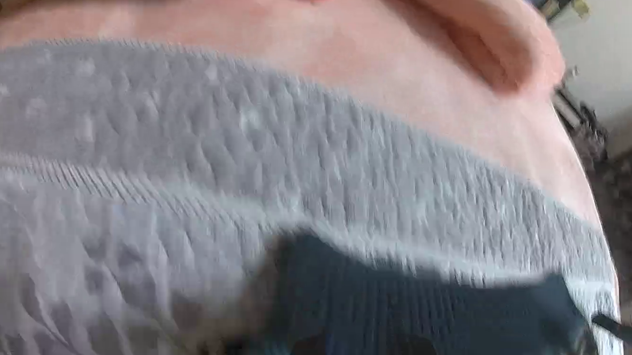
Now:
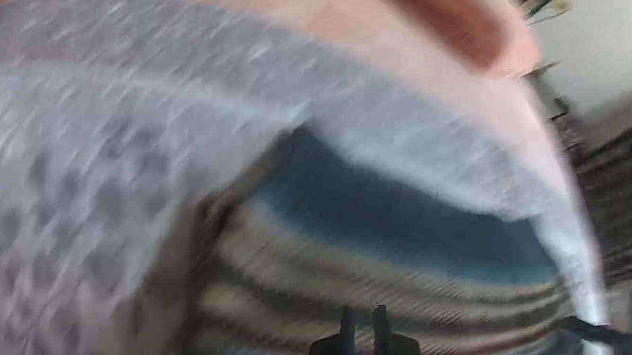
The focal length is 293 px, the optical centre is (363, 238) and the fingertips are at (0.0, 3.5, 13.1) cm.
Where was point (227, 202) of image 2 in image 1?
[229, 339]
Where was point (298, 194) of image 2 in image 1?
[310, 310]
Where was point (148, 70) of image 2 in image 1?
[123, 157]
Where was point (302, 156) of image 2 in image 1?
[308, 266]
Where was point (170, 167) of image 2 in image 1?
[160, 292]
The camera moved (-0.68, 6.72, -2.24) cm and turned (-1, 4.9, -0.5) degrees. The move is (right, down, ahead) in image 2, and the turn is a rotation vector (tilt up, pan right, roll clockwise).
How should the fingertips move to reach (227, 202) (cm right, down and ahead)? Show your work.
In image 1: (229, 339)
Lens distortion: too large to triangulate
Depth by eye ≈ 15.2 cm
Right of the camera ≈ -7.8 cm
Down from the camera ≈ -2.1 cm
Offset = (right, down, depth) - fingertips = (-7.8, -2.1, 15.2) - (0.0, 3.5, 13.1) = (-7.8, -5.6, 2.1) cm
Would the fingertips close on that exact spot? no
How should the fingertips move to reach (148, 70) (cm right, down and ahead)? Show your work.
In image 1: (123, 157)
Lens distortion: too large to triangulate
Depth by eye ≈ 14.3 cm
Right of the camera ≈ -15.8 cm
Down from the camera ≈ -12.4 cm
Offset = (right, down, depth) - fingertips = (-15.8, -12.4, 14.3) - (0.0, 3.5, 13.1) = (-15.8, -15.9, 1.2) cm
Would the fingertips close on that exact spot? no
